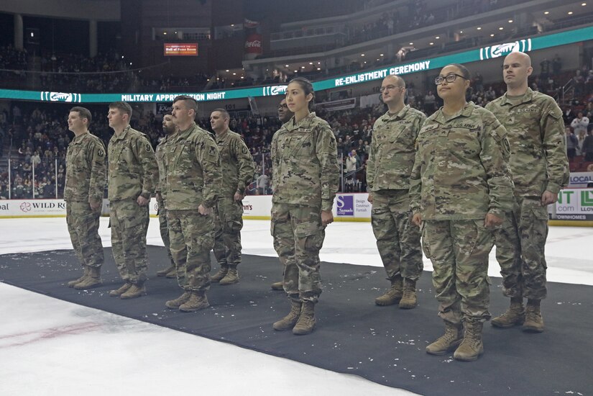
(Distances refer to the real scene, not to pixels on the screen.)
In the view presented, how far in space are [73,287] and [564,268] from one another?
18.6ft

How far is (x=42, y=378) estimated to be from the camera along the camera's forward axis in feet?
10.2

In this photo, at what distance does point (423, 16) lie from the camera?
29.7 m

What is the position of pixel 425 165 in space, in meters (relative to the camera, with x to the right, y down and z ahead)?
(0.81, -0.20, 3.56)

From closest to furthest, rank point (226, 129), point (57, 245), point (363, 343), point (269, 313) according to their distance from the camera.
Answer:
1. point (363, 343)
2. point (269, 313)
3. point (226, 129)
4. point (57, 245)

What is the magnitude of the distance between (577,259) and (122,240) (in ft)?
19.2

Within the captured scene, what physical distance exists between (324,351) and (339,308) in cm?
127

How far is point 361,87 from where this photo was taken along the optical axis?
1228 inches

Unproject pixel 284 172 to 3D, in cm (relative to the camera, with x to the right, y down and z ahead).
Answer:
(-9, -19, 423)

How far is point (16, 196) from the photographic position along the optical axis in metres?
20.2

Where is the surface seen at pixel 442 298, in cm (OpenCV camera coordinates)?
(89, 61, 341)

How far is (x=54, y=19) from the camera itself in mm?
35000

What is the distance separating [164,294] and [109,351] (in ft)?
6.45

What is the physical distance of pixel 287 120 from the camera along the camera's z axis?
4.73 m

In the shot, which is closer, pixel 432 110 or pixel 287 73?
pixel 432 110

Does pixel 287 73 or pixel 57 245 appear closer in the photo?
pixel 57 245

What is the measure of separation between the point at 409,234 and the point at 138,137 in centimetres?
284

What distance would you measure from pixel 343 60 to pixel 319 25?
11.3ft

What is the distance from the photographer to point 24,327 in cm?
435

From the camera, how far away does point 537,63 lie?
25.1 metres

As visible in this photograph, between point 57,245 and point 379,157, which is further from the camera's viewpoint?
point 57,245

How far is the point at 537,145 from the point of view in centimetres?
401

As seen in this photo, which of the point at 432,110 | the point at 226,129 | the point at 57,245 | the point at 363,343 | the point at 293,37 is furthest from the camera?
the point at 293,37
